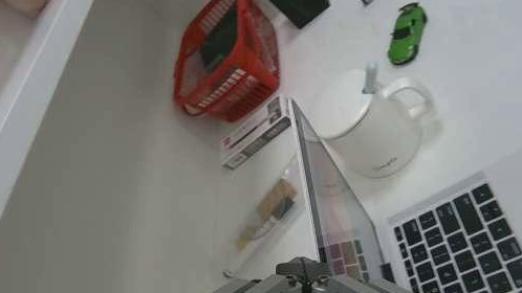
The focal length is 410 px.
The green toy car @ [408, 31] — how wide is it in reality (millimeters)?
approx. 37 mm

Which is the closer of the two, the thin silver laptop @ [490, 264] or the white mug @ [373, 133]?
the thin silver laptop

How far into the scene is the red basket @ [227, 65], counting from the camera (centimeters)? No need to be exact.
approx. 64 cm

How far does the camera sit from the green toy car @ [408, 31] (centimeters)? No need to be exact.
approx. 52 cm

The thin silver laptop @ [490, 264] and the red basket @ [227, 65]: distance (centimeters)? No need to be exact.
approx. 46 cm

